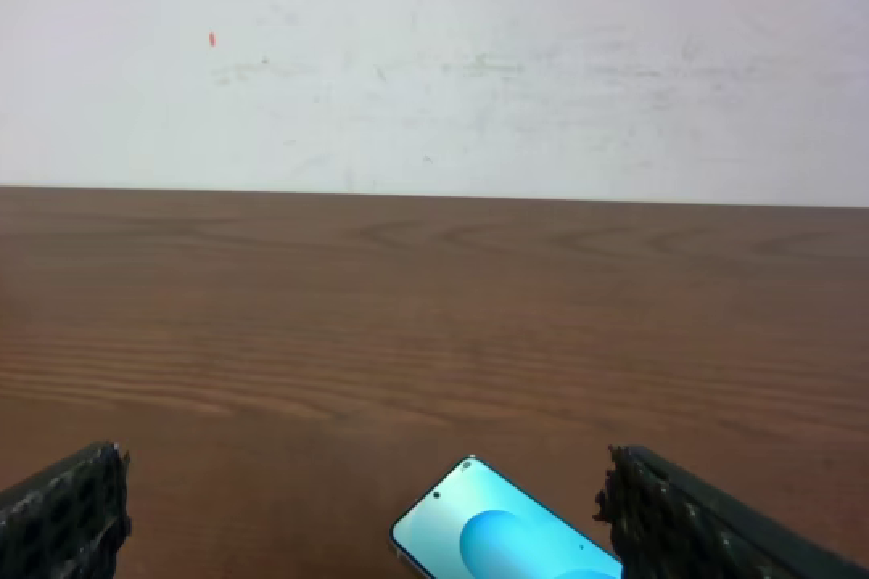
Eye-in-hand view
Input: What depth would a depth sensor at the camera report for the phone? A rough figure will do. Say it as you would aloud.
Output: twenty-five centimetres
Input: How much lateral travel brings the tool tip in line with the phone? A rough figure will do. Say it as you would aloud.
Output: right five centimetres
